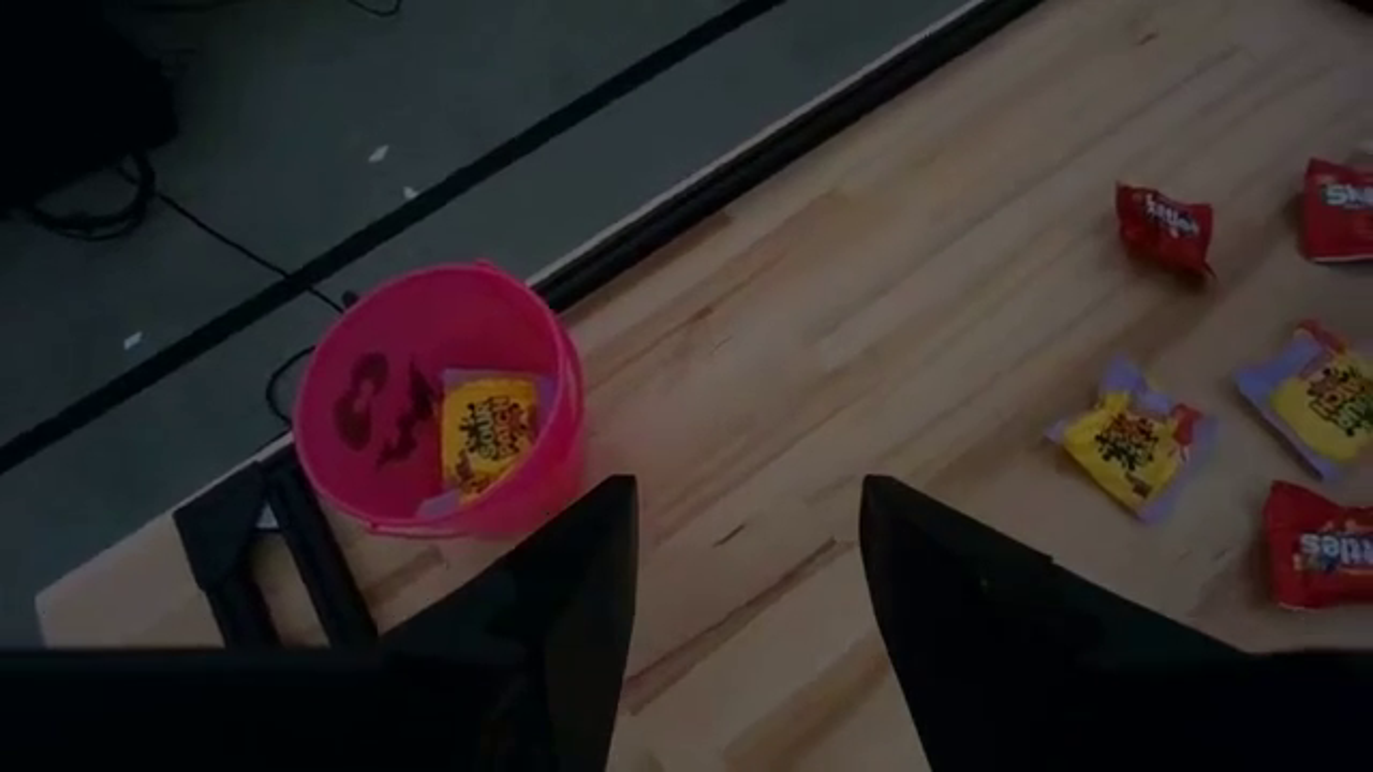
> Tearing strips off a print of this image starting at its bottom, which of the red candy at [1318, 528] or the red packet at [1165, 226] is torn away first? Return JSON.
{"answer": "the red candy"}
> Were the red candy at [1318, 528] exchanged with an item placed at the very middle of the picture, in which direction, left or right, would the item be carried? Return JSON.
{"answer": "right"}
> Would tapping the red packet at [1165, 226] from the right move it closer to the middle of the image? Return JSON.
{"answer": "yes"}
